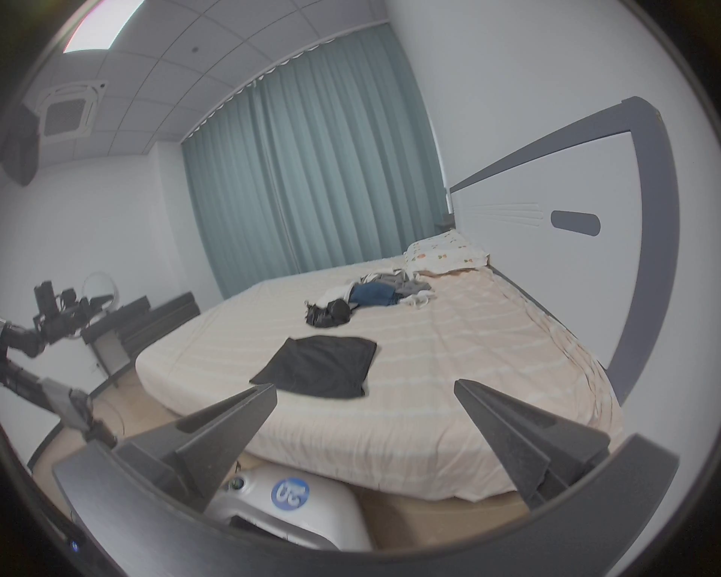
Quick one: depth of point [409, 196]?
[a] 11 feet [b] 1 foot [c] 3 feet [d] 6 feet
d
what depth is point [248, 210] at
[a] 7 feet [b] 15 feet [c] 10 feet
a
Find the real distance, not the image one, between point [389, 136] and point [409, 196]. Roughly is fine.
2 feet.
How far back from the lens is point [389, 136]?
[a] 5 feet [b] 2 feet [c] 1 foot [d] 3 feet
a
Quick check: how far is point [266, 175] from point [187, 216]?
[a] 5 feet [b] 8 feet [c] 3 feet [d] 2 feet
a
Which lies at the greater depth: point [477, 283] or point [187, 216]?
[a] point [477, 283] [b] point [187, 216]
b
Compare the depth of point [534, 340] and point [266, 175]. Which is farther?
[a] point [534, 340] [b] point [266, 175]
b
